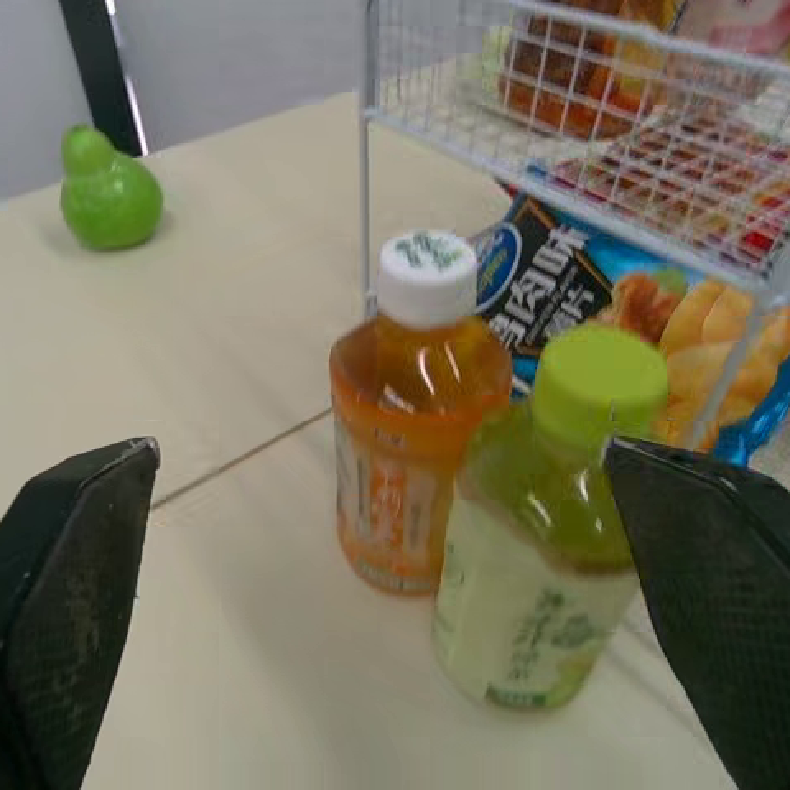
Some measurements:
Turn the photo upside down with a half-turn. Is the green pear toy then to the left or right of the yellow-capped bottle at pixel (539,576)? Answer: right
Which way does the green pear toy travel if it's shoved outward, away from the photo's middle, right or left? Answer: left
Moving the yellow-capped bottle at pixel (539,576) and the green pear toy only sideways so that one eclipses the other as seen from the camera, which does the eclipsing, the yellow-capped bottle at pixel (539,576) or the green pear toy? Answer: the yellow-capped bottle
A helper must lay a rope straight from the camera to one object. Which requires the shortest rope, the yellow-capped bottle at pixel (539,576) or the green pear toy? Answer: the yellow-capped bottle
